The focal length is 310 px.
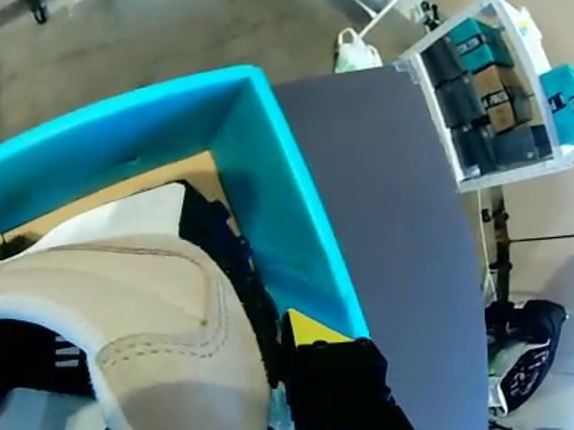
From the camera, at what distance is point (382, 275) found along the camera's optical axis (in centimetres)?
33.8

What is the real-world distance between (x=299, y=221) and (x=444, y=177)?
12.85 inches

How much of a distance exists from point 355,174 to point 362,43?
119.2 cm

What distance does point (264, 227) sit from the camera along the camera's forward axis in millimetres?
213

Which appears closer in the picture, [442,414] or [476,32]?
[442,414]

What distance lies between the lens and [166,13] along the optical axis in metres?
0.999

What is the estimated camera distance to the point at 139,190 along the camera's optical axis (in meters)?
0.226

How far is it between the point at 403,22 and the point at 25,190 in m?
2.085

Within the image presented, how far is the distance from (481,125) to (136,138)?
1.479 m

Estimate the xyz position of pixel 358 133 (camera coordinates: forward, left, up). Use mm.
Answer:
(344, -84, 93)

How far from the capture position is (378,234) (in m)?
0.340

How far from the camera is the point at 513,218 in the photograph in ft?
5.026

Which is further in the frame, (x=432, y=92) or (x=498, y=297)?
(x=498, y=297)

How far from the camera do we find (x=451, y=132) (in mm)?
1370

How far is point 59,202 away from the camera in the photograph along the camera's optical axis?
0.199 metres

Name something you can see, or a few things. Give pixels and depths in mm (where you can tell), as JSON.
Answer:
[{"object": "shoebox", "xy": [277, 182], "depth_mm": 166}, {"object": "sneaker", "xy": [139, 338]}]

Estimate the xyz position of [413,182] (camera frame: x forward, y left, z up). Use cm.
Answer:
(37.1, -16.3, 4.0)

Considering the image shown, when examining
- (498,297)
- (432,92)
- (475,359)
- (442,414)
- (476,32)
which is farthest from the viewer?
(498,297)
